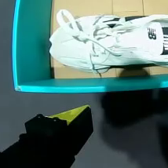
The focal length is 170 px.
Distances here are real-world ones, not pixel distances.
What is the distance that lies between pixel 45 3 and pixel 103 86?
23.5 cm

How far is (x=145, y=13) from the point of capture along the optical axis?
31.2cm

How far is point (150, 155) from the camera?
0.343m

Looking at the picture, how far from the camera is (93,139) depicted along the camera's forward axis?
14.38 inches

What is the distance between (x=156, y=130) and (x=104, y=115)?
0.118 metres

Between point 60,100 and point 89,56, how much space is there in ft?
0.499

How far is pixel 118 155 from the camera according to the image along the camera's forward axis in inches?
14.12

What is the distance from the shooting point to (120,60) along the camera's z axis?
241 millimetres

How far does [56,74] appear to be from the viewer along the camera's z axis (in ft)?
1.198

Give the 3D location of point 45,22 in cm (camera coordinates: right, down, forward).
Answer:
(-9.0, -12.2, 33.5)

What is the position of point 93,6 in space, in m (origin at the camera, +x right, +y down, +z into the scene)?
(0.012, -0.165, 0.336)

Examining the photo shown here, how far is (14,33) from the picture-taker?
0.234 metres

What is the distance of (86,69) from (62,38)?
0.067 metres

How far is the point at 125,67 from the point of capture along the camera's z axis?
33.1cm

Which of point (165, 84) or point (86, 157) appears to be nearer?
point (165, 84)

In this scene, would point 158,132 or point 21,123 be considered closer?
point 158,132

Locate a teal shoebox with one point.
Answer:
(132, 81)

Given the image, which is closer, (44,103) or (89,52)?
(89,52)
